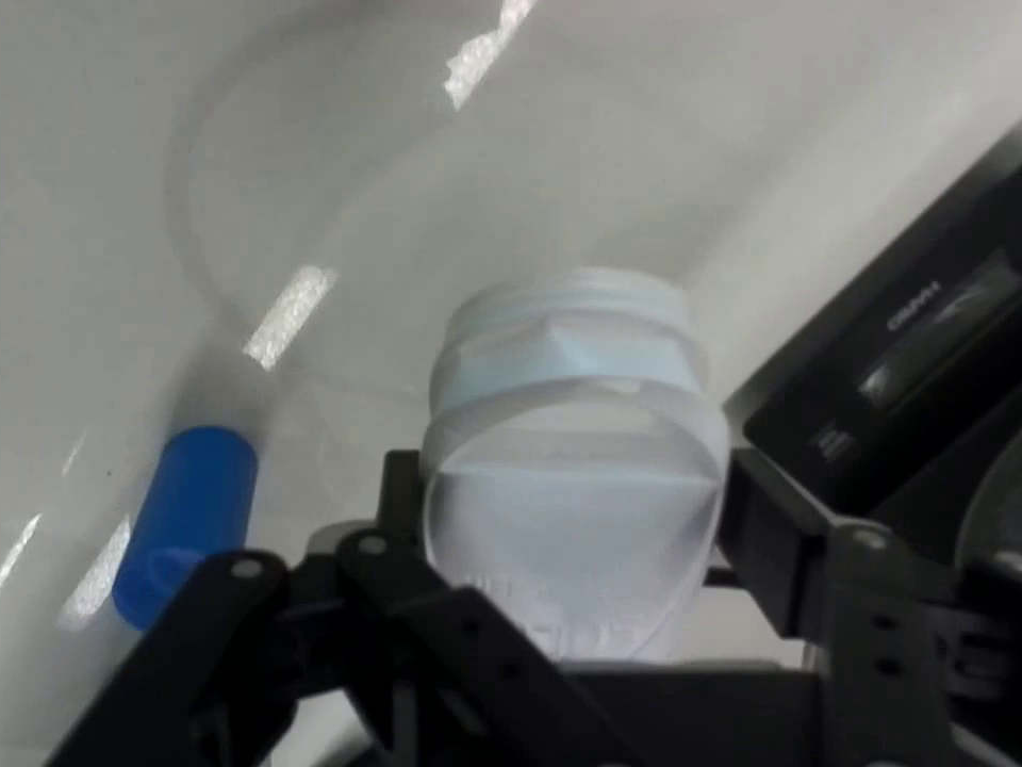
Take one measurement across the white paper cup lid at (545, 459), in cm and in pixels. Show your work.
Real size ≈ 5.8 cm
Edge pixels: (422, 445), (726, 480)
Size in pixels = √((726 - 422)² + (480 - 445)²) = 306 px
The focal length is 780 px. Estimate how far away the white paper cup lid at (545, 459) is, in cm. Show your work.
Depth = focal length · real size / size in pixels = 780 · 5.8 / 306 = 14.8 cm
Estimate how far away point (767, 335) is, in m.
0.248
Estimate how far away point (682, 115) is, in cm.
21.2
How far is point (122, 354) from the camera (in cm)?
22.6
